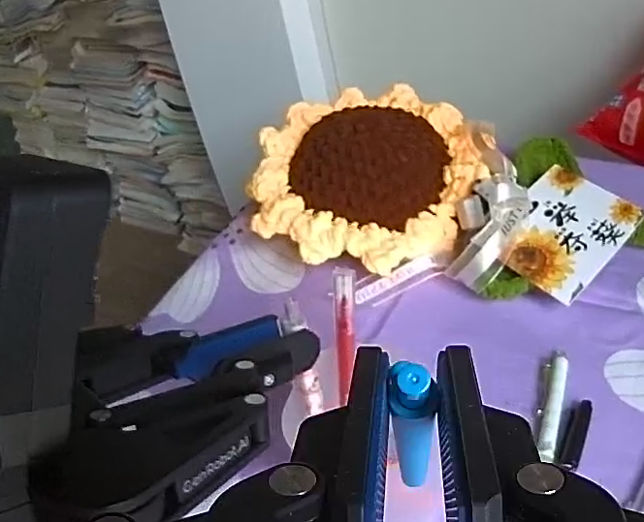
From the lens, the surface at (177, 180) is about 126.2 cm away.
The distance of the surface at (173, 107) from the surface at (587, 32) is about 81.0 cm.
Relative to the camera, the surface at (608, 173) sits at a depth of 48.4 cm.
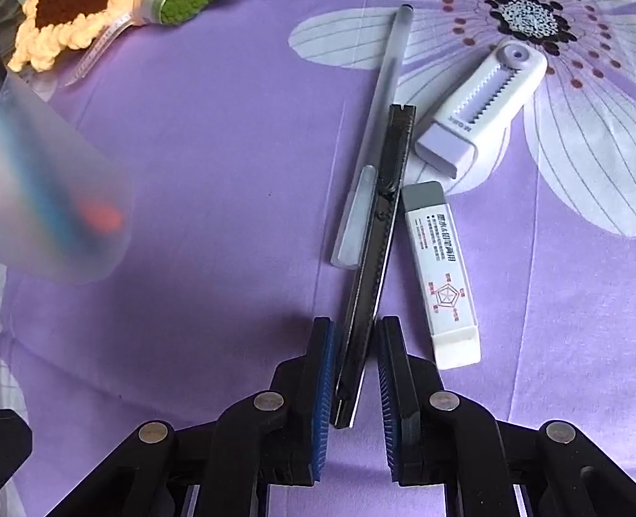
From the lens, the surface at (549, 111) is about 13.6 cm away.
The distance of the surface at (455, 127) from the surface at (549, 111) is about 5.3 cm.
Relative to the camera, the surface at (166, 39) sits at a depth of 22.6 cm.
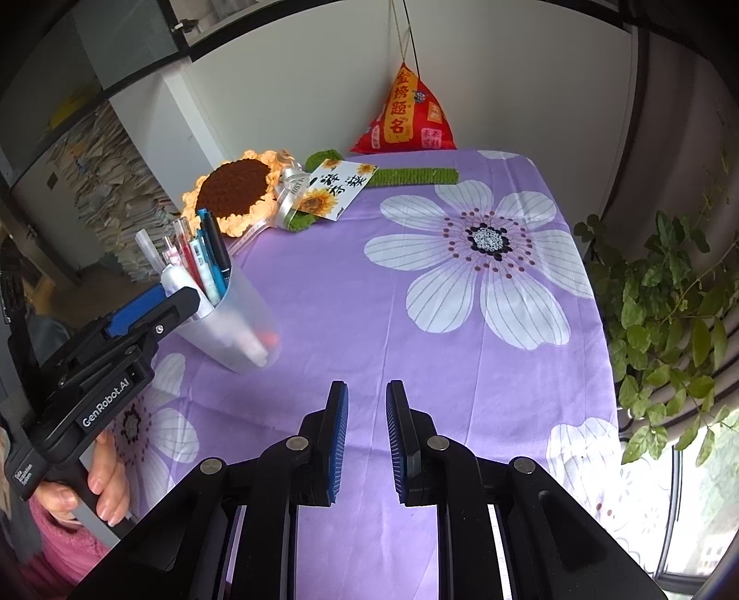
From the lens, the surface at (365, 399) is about 22.2 cm away.
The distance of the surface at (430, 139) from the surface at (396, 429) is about 47.7 cm.
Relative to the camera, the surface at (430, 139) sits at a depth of 41.0 cm.
